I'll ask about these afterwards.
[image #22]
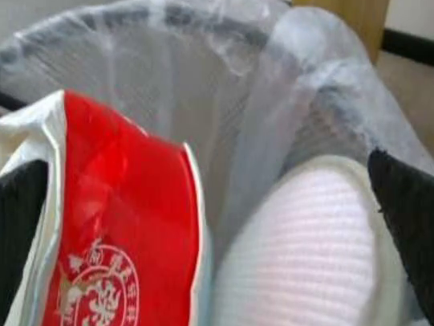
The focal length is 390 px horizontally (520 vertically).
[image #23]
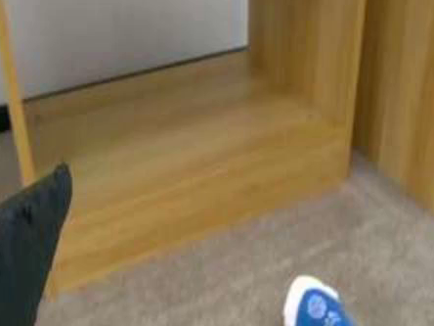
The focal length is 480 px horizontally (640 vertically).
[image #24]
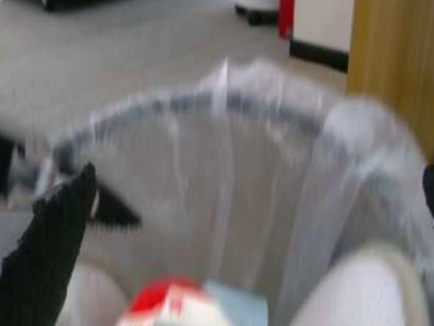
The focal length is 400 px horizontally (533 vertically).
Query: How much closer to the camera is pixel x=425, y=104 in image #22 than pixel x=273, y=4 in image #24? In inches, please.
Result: 31.8
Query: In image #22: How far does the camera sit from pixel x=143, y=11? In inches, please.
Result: 8.3
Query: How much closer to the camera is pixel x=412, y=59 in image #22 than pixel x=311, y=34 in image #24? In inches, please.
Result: 10.1
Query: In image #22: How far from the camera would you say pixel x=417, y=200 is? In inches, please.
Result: 4.2
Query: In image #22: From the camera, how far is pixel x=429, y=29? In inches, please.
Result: 40.5
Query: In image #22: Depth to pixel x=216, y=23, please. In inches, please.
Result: 8.5
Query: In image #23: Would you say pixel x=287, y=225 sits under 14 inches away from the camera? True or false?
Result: false
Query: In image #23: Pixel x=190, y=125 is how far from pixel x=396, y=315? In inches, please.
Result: 17.2
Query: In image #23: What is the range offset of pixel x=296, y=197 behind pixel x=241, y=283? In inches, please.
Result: 5.7
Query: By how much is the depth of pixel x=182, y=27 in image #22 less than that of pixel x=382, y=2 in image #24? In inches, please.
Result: 10.6
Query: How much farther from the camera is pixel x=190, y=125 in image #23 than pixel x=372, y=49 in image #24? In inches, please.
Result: 15.0
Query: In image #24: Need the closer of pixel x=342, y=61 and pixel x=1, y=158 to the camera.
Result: pixel x=1, y=158
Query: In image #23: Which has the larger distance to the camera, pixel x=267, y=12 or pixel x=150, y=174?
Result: pixel x=267, y=12
